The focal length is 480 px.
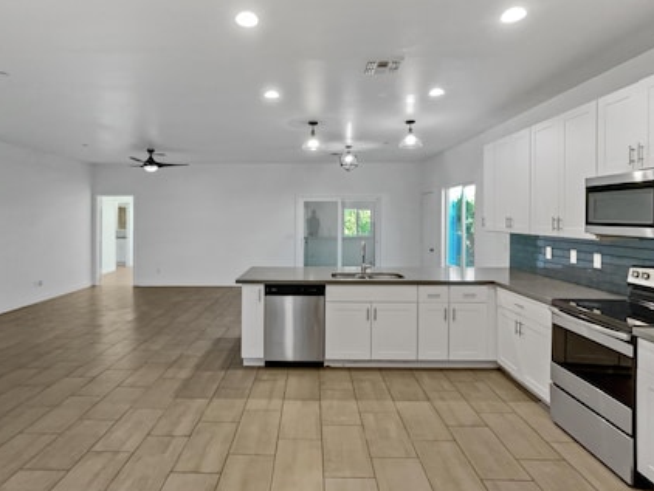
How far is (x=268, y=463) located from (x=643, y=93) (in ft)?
10.3

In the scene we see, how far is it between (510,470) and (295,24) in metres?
2.91

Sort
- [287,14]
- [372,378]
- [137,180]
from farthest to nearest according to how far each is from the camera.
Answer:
[137,180], [372,378], [287,14]

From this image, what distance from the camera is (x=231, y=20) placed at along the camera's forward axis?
109 inches

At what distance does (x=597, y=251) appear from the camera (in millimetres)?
4042

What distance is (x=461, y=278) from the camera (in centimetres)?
472

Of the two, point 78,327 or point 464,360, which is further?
point 78,327

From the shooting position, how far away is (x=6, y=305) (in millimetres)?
7213

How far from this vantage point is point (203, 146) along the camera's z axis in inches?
295

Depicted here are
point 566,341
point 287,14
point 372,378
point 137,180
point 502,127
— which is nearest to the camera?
point 287,14

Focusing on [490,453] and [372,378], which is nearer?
[490,453]

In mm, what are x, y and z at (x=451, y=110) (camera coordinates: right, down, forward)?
(1347, -1477, 5214)

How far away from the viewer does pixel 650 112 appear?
2885mm

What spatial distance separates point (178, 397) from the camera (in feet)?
12.6

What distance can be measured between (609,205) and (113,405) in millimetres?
3842

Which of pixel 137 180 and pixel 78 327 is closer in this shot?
pixel 78 327

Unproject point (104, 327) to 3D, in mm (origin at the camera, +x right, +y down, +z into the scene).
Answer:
(-3000, 1097, 6284)

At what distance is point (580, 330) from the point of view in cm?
308

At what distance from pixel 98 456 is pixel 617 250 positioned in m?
3.95

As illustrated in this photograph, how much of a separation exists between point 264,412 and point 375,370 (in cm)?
143

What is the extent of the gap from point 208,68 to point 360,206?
263 inches

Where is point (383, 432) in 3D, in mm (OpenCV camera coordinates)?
(375, 1268, 3297)

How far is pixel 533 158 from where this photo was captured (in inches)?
168
